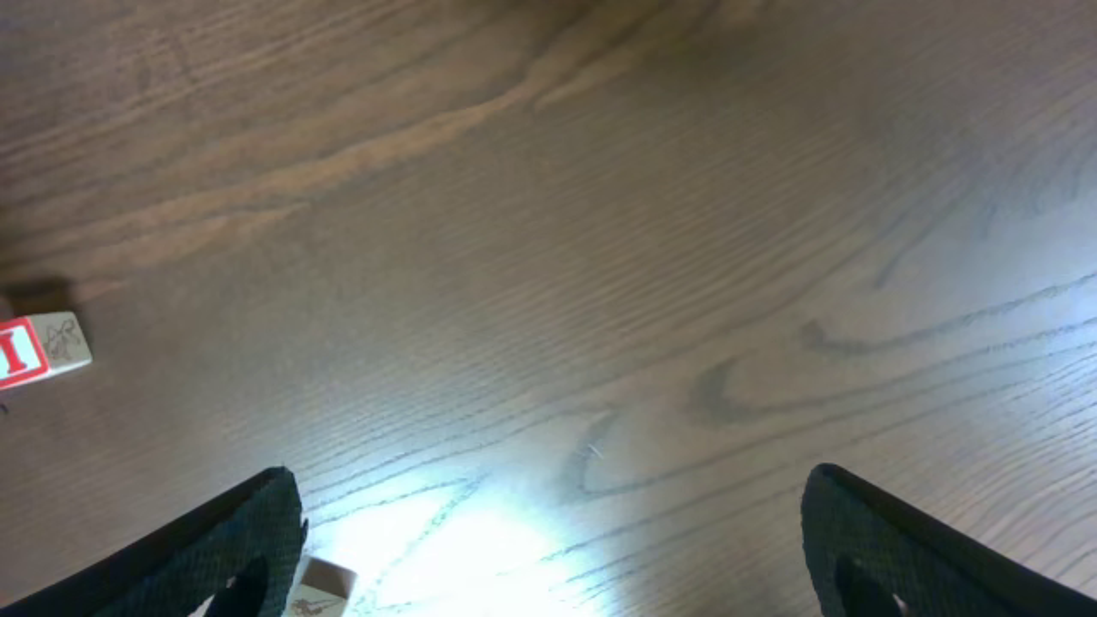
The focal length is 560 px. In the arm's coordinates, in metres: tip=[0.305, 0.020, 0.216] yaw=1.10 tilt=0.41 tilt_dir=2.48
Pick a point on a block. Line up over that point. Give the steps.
Block: at (43, 343)
Where the gripper would land: (510, 357)
Gap right in the picture ~ -0.231 m
Gap up in the picture ~ 0.010 m
Picture right, in the arm's axes = (cos(yaw), sin(yaw)) = (cos(1.10), sin(1.10)) = (0.454, 0.891)
Picture up, in the arm's axes = (-sin(yaw), cos(yaw)) = (-0.891, 0.454)
Move = gap right * picture right + gap up * picture up = -0.231 * (0.454, 0.891) + 0.010 * (-0.891, 0.454) = (-0.114, -0.201) m
New position = tip + move = (0.305, 0.020) + (-0.114, -0.201) = (0.191, -0.181) m
Length of the move = sqrt((-0.114)**2 + (-0.201)**2) = 0.231 m
Lined up before the move (within 0.02 m)? 0.231 >= 0.02, so no
